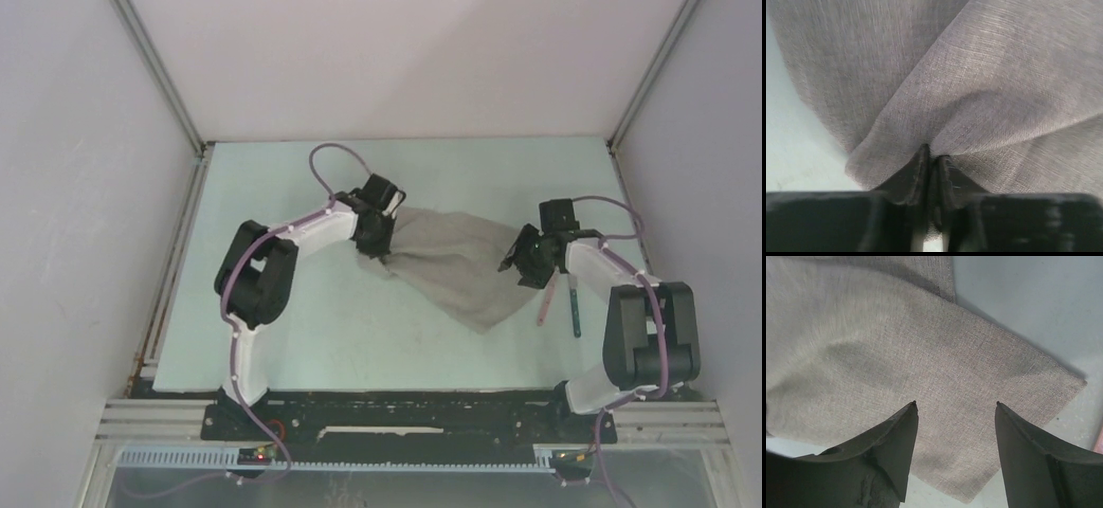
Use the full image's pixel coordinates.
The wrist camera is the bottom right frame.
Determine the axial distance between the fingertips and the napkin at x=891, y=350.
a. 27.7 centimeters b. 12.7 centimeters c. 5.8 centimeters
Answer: c
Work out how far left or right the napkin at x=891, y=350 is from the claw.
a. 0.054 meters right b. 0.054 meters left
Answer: b
